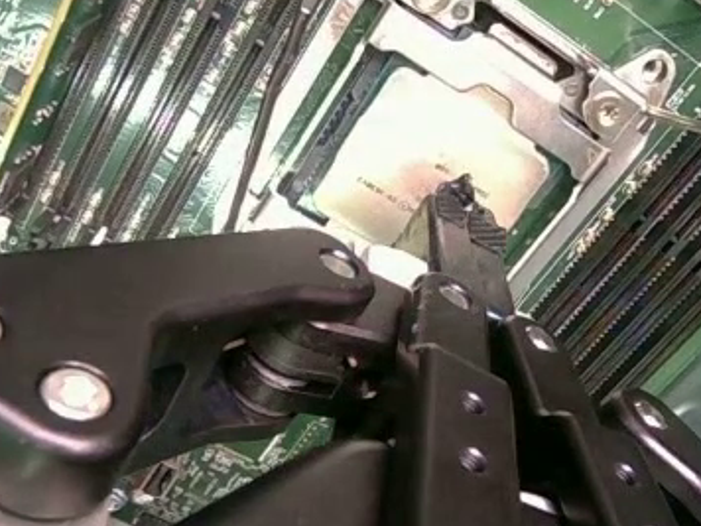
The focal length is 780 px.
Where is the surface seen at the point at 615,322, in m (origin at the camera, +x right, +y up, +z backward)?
(0.068, -0.015, -0.196)

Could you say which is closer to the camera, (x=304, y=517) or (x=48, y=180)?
(x=304, y=517)

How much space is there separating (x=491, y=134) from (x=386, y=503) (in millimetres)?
108

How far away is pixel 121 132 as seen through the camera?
6.94 inches

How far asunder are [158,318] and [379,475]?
29 millimetres

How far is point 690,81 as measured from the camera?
0.555 feet

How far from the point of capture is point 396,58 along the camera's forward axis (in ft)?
0.538

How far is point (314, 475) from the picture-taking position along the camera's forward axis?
0.080 metres

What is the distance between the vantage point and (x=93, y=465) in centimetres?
6.7

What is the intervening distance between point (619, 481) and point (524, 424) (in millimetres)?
17

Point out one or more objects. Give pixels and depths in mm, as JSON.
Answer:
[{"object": "cpu cover", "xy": [526, 56], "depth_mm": 163}]

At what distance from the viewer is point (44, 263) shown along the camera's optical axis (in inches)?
3.28

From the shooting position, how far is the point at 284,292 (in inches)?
3.92

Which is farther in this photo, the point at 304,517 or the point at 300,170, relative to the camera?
the point at 300,170

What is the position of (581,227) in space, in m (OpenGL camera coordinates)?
(0.056, 0.009, -0.185)

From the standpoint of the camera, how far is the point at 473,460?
83mm

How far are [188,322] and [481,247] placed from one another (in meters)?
0.075

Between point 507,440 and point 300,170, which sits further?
point 300,170
